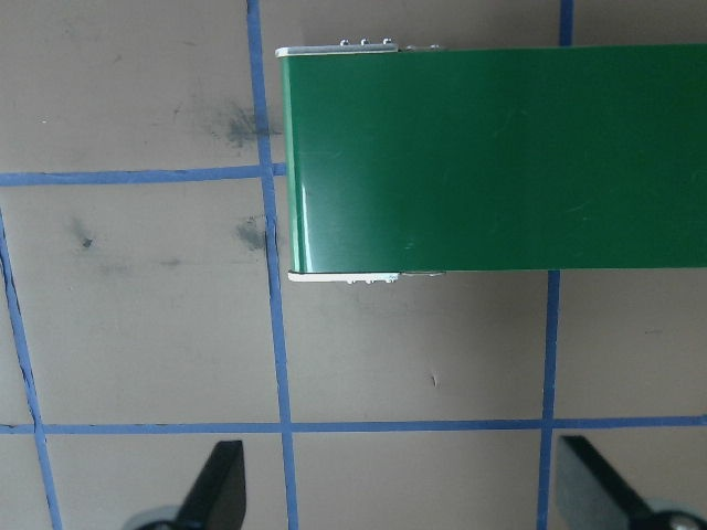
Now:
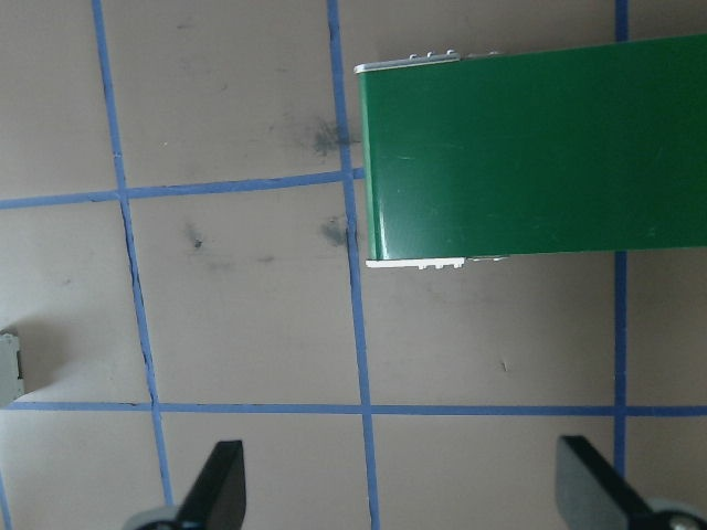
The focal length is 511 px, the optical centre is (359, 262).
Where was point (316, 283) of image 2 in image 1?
[230, 290]
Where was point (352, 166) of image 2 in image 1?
[273, 160]
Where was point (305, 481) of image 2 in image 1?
hidden
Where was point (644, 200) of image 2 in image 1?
[587, 217]
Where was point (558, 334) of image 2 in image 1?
[489, 347]
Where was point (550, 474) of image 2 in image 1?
[476, 487]
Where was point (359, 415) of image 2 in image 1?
[278, 434]
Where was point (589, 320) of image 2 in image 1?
[521, 333]
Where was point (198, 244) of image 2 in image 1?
[87, 243]
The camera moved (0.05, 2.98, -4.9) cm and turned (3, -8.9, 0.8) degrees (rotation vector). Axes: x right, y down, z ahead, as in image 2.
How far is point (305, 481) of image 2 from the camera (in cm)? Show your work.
Match in image 1: hidden, so can't triangulate
Estimated depth ~ 55.2 cm
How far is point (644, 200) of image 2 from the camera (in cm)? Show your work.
Match in image 1: (587, 217)
Lens distortion: small
With the camera's turn undone = (587, 217) rotated by (-3, 8.9, -0.8) degrees = (689, 237)
Shift in x = 689 - 644 = 45 px
Pixels from centre = 689 - 359 = 330 px
Depth = (focal length * move right - pixels from centre * move ahead) / shift = (511 * 0.05 - 330 * (-4.9)) / 45 = (25.55 - (-1617)) / 45 = 1642.55 / 45 = 36.5 cm
